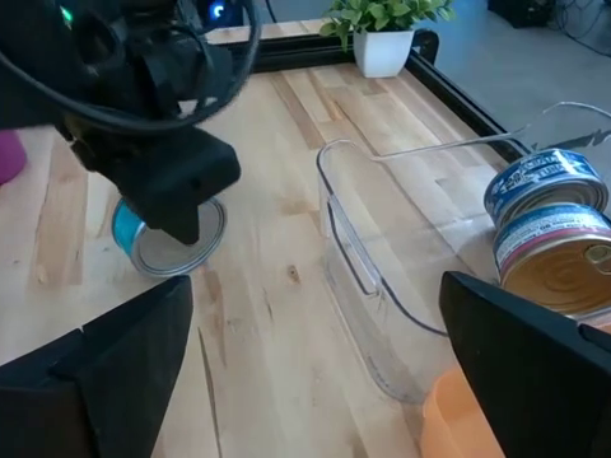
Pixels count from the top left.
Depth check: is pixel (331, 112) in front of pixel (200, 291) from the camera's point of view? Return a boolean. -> False
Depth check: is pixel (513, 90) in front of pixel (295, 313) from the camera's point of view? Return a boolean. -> False
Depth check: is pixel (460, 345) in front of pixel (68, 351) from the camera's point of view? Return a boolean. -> False
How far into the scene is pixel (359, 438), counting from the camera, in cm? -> 26.1 cm
